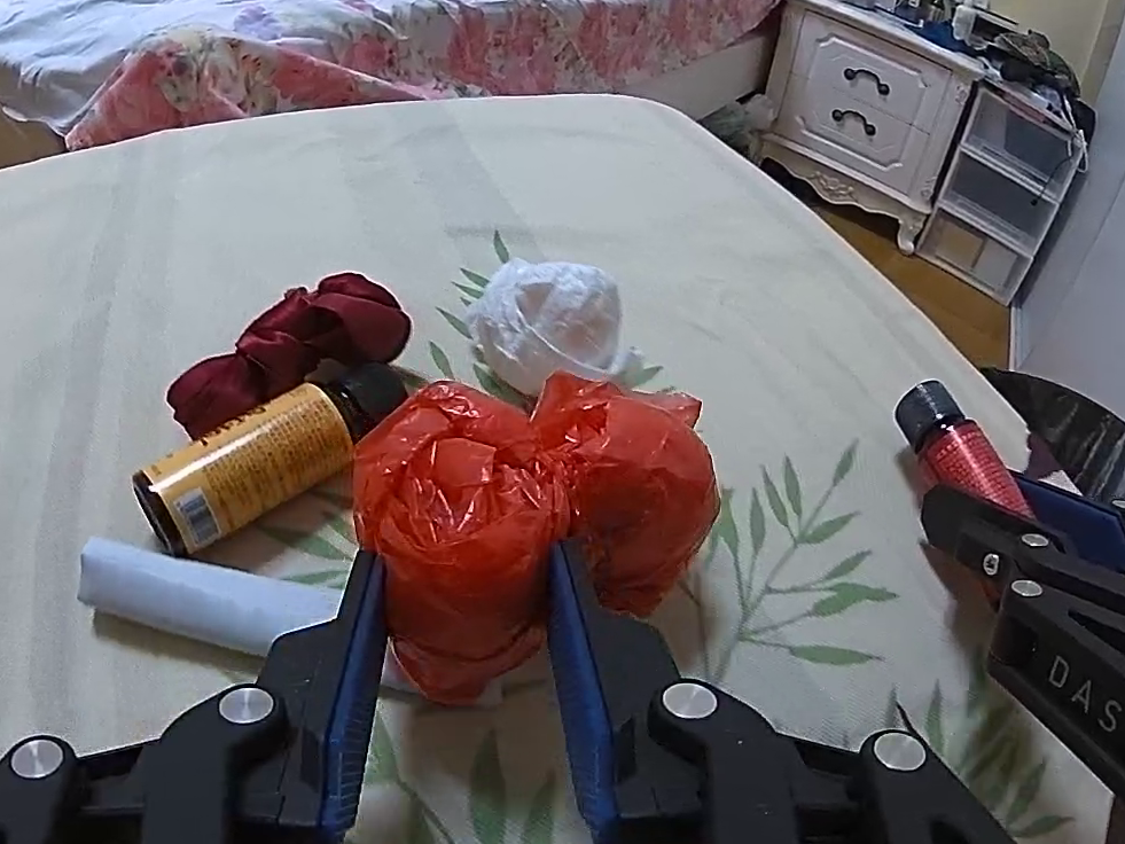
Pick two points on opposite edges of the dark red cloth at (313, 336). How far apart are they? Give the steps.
Physical size ≈ 6.6 cm
Edges: (168, 393), (399, 304)
Size in the image = sqrt((399 - 168)^2 + (393 - 304)^2) = 248 px
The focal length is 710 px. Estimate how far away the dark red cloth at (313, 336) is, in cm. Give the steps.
Distance = focal length * physical size / size in the image = 710 * 6.6 / 248 = 18.9 cm
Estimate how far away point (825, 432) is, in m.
0.20
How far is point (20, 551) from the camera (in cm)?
15.0
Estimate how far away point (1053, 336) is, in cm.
104.4
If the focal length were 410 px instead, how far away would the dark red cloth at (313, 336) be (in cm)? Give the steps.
Distance = focal length * physical size / size in the image = 410 * 6.6 / 248 = 10.9 cm
